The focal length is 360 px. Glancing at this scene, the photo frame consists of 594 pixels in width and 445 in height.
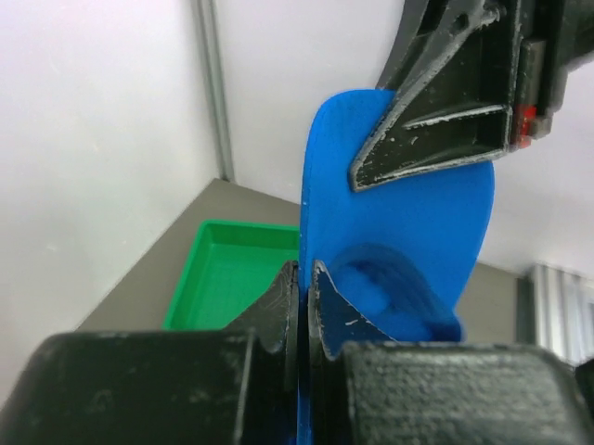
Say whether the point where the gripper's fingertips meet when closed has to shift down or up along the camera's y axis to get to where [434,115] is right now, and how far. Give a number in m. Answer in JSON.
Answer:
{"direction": "up", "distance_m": 0.070}

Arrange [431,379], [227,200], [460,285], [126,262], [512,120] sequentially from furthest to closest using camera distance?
1. [227,200]
2. [126,262]
3. [460,285]
4. [512,120]
5. [431,379]

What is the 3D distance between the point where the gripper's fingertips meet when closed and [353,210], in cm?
5.0

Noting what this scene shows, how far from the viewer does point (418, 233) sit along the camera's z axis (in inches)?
8.34

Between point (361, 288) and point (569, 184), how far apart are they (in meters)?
0.579

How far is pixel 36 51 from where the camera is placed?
42.1cm

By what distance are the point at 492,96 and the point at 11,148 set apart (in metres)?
0.509

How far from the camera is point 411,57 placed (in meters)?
0.172

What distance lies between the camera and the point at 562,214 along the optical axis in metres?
0.649

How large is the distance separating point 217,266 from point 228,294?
70 millimetres

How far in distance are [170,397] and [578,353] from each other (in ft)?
2.581

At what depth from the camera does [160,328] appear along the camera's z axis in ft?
2.036

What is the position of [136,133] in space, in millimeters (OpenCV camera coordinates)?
(-279, -151, 611)

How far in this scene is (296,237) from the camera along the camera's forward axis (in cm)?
72.2

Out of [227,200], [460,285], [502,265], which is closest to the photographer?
[460,285]

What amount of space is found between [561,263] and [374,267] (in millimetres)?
693

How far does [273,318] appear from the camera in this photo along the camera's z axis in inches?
3.44

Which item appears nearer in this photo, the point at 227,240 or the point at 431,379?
the point at 431,379

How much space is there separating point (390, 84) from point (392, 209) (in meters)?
0.065

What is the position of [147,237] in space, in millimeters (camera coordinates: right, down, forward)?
(-310, 30, 724)

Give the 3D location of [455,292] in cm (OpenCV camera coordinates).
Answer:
(10.0, 4.5, 23.4)

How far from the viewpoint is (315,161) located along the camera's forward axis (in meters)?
0.142

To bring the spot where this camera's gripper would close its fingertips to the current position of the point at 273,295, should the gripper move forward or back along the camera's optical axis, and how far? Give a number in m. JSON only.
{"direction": "back", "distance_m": 0.045}

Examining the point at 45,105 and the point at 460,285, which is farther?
the point at 45,105

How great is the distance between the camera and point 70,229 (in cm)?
54.4

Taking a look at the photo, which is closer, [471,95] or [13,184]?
[471,95]

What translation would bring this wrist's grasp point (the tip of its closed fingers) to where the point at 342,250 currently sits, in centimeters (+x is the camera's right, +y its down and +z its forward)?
(2.1, -0.4, 4.3)
